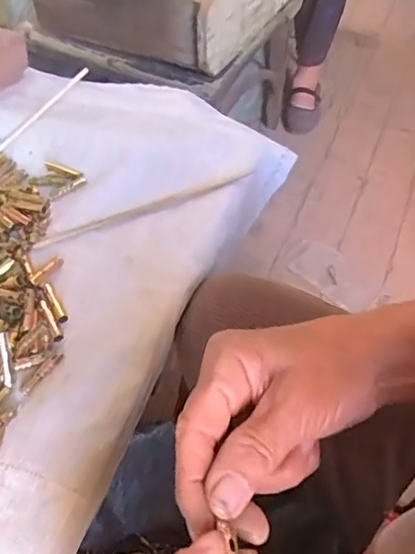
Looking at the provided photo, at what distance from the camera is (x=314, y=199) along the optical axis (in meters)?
1.37

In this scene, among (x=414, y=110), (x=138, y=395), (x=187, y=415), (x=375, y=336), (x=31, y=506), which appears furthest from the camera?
(x=414, y=110)

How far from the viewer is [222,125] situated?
0.58m

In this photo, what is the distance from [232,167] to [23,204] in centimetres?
20.6

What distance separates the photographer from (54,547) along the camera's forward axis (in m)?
0.32

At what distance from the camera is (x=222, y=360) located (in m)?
0.25

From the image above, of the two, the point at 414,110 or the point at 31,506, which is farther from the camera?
the point at 414,110

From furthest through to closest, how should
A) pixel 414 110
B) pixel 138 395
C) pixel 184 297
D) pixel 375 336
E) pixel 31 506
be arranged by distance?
1. pixel 414 110
2. pixel 184 297
3. pixel 138 395
4. pixel 31 506
5. pixel 375 336

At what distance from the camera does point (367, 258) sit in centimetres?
120.1

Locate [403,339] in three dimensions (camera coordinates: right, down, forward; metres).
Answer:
(0.103, 0.033, 0.281)

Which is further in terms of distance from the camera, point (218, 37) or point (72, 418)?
point (218, 37)

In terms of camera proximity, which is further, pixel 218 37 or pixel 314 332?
pixel 218 37

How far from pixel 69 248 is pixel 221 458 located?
0.945ft

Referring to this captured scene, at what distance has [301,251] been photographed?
4.111 ft

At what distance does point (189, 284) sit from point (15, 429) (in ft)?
0.56

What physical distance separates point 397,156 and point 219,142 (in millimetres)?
1014

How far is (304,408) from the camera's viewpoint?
0.24 metres

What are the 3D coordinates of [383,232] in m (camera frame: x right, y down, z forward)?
(0.411, -0.105, 1.246)

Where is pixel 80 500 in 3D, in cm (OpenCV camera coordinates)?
(-8.2, 14.3, 33.9)

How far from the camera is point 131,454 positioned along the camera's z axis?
0.53 metres

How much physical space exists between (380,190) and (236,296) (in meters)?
1.02

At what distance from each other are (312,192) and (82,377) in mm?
1080

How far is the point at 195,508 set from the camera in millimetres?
222
